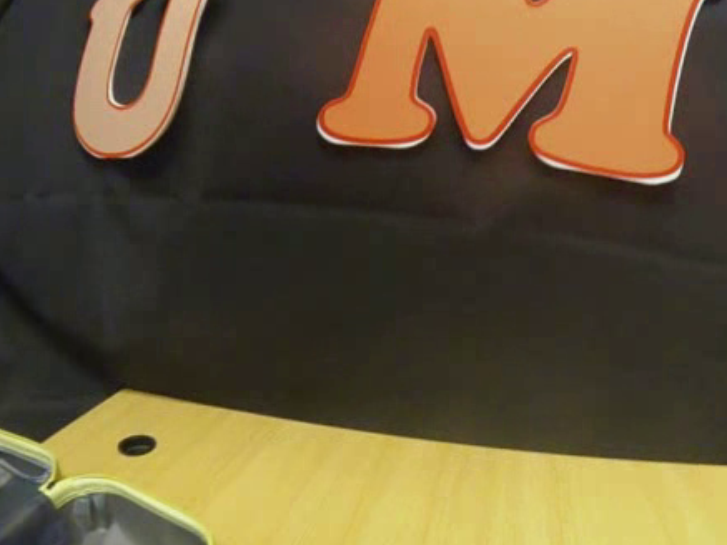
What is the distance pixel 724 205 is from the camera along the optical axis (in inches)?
16.68

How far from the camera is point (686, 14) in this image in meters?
0.387

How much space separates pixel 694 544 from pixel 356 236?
19.38 inches

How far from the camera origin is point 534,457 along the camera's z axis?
565mm

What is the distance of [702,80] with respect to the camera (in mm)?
399

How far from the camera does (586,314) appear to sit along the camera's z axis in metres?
0.505

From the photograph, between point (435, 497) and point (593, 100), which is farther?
point (435, 497)

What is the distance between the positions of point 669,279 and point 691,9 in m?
0.320

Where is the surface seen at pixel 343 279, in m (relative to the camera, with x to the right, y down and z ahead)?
(-0.022, 0.008, 0.579)

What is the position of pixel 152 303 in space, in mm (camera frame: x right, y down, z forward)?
(-288, 30, 670)

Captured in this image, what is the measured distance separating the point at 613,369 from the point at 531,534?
0.221 metres

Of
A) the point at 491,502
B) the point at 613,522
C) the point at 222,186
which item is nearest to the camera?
the point at 613,522

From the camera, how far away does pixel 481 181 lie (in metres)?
0.500

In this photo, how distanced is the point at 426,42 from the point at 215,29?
259 mm

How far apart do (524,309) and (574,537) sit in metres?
0.266

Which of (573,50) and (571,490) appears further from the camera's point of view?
(571,490)

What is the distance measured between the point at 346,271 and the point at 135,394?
1.427 feet

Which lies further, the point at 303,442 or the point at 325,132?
the point at 303,442

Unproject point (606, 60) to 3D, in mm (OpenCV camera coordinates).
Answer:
(198, -234, 427)

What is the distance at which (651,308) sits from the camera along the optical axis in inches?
18.89

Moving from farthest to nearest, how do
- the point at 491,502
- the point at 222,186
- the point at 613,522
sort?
the point at 222,186, the point at 491,502, the point at 613,522

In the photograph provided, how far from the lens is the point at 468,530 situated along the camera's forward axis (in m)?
0.440

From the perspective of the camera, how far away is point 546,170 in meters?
0.477
